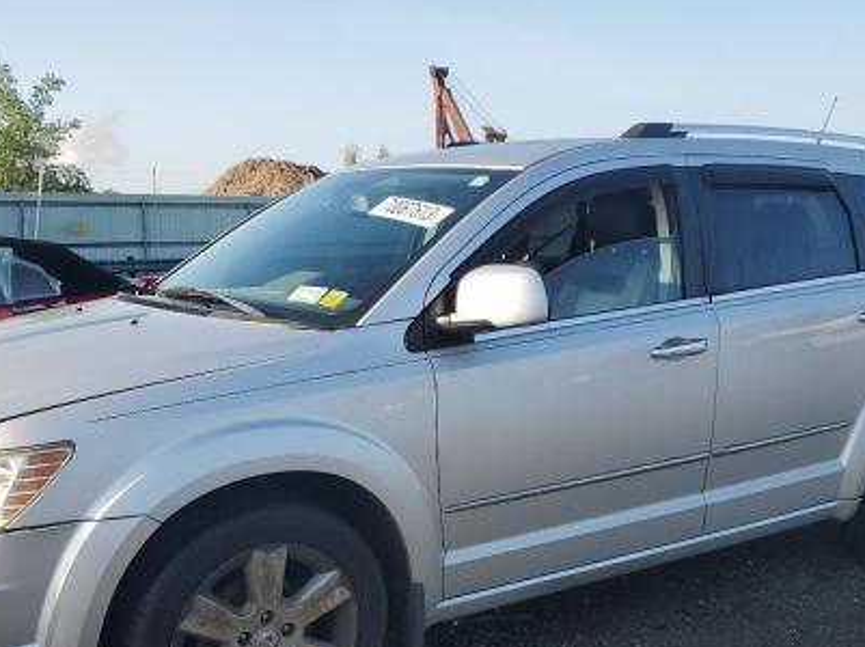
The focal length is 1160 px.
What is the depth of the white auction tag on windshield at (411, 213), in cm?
394.5
